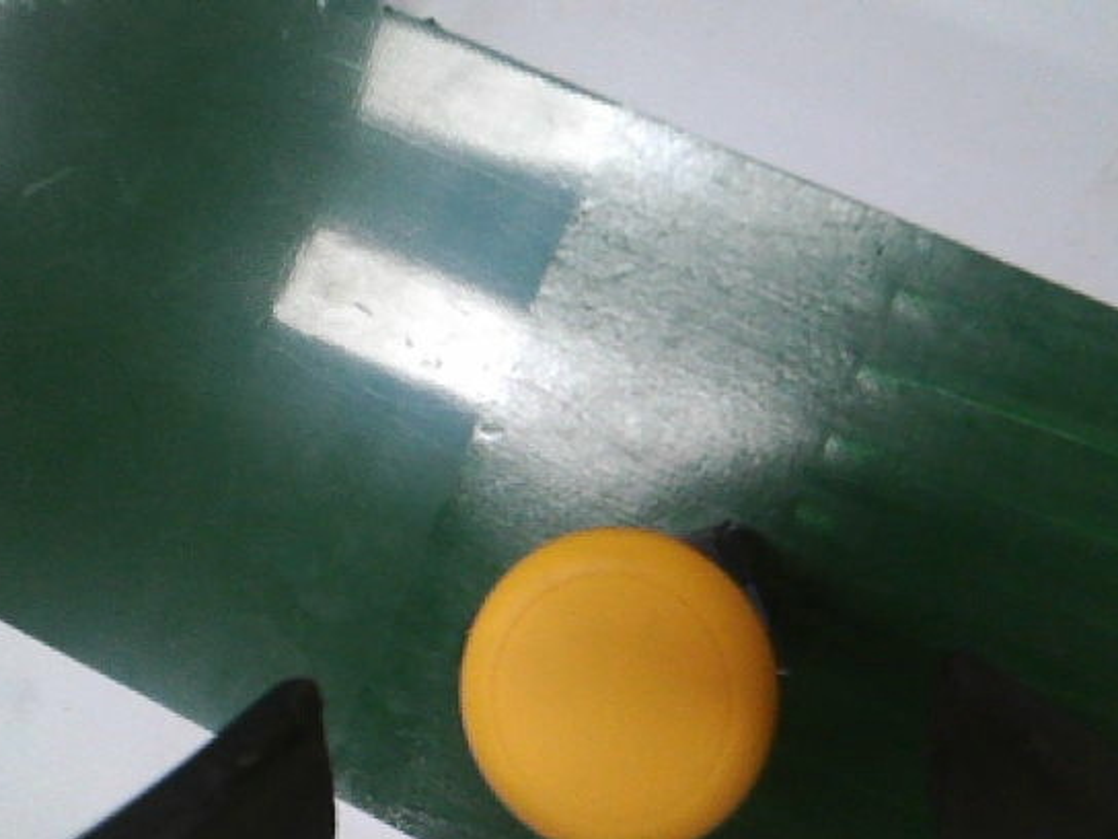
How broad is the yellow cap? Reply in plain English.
My estimate is 3.4 cm.

